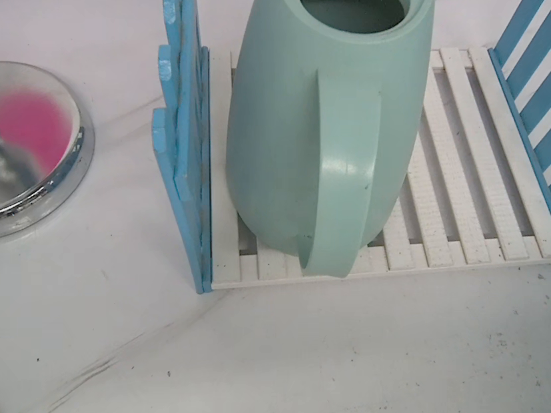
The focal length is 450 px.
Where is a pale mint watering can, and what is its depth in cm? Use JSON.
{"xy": [336, 45], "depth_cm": 19.5}
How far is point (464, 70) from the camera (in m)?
0.432
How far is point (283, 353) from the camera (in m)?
0.307
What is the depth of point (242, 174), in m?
0.276
